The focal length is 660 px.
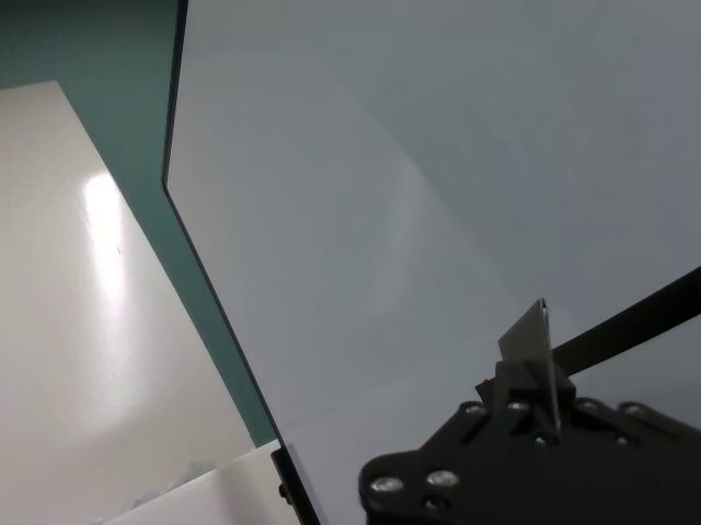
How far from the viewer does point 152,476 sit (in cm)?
117.2

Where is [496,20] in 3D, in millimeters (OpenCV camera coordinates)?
(66, -122, 323)

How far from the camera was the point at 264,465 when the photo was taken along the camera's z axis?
1074 millimetres

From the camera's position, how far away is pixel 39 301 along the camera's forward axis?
1330mm

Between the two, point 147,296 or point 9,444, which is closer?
point 9,444

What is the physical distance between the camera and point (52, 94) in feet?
5.669

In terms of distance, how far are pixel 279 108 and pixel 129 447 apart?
848 millimetres

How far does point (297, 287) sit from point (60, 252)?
962mm

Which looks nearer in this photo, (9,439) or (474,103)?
(474,103)

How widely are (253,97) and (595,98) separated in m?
0.386

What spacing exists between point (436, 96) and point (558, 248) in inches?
4.49

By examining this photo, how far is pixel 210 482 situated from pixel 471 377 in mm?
746

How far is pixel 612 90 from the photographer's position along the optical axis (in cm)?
27.8

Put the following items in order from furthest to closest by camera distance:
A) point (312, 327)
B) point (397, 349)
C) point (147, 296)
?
point (147, 296), point (312, 327), point (397, 349)

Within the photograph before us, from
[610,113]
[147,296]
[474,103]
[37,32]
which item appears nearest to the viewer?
[610,113]

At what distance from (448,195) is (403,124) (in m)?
0.056

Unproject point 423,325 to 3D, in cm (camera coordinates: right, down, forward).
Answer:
(4.4, 3.8, 46.3)

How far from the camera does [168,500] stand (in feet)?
3.384

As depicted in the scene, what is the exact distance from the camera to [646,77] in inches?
10.38

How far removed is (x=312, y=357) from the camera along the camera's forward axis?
67.1cm

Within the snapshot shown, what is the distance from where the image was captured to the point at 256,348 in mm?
838

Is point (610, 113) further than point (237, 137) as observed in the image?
No

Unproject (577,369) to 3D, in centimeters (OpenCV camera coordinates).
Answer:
(11.3, 5.1, 34.7)
